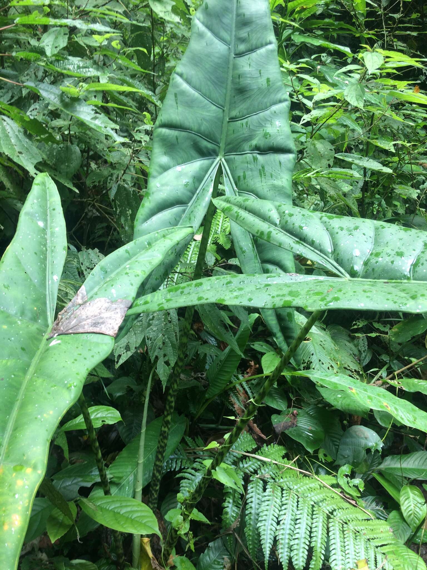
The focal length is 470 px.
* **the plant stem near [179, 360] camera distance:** 0.88 metres
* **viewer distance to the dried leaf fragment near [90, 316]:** 0.62 metres
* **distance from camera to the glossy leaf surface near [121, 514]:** 0.80 metres
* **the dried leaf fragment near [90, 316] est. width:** 0.06 metres
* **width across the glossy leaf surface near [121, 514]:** 0.06 metres
